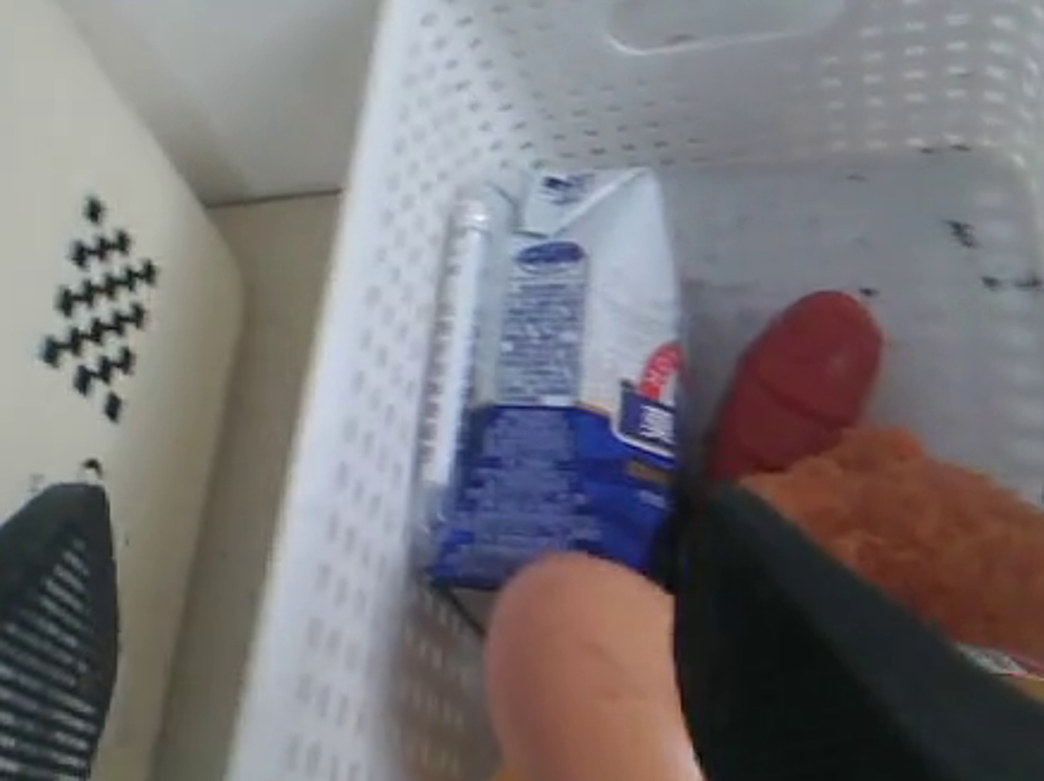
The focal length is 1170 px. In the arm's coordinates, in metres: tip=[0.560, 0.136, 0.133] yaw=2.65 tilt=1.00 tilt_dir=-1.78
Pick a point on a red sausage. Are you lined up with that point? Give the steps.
Red sausage: at (791, 388)
Going straight down, the gripper lands at: (618, 743)
Gap right in the image ≈ 0.036 m
Gap up in the image ≈ 0.077 m
Image right, in the arm's axes = (cos(yaw), sin(yaw)) = (cos(2.65), sin(2.65)) = (-0.882, 0.472)
Image up, in the arm's axes = (-sin(yaw), cos(yaw)) = (-0.472, -0.882)
Move = gap right × image right + gap up × image up = 0.036 × (-0.882, 0.472) + 0.077 × (-0.472, -0.882) = (-0.068, -0.051) m
New position = tip + move = (0.560, 0.136) + (-0.068, -0.051) = (0.492, 0.085) m
Length of the move = √((-0.068)² + (-0.051)²) = 0.085 m
Lined up (within 0.02 m)? 0.085 ≥ 0.02, so no
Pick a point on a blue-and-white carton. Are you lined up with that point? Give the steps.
Blue-and-white carton: at (553, 409)
Going straight down, the gripper lands at: (618, 743)
Gap right in the image ≈ -0.011 m
Gap up in the image ≈ 0.069 m
Image right, in the arm's axes = (cos(yaw), sin(yaw)) = (cos(2.65), sin(2.65)) = (-0.882, 0.472)
Image up, in the arm's axes = (-sin(yaw), cos(yaw)) = (-0.472, -0.882)
Move = gap right × image right + gap up × image up = -0.011 × (-0.882, 0.472) + 0.069 × (-0.472, -0.882) = (-0.023, -0.066) m
New position = tip + move = (0.560, 0.136) + (-0.023, -0.066) = (0.537, 0.070) m
Length of the move = √((-0.023)² + (-0.066)²) = 0.070 m
Lined up (within 0.02 m)? 0.070 ≥ 0.02, so no
